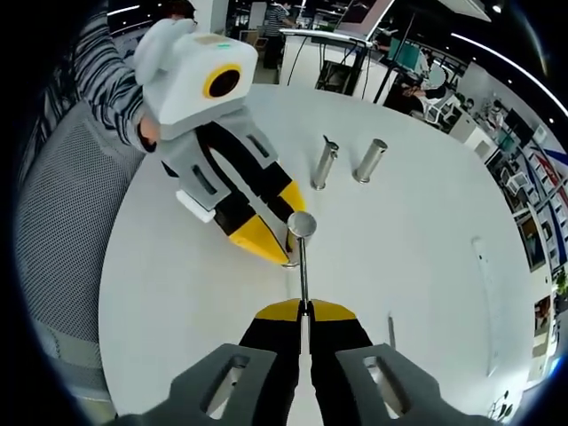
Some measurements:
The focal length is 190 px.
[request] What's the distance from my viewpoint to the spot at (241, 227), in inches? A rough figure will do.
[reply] approx. 5 inches
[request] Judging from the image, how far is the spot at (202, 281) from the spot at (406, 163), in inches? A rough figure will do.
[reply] approx. 14 inches
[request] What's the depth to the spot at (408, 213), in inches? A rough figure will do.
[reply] approx. 9 inches
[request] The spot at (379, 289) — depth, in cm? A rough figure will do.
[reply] approx. 17 centimetres
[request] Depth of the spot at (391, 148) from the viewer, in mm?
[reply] approx. 318 millimetres
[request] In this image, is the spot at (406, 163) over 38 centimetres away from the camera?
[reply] no
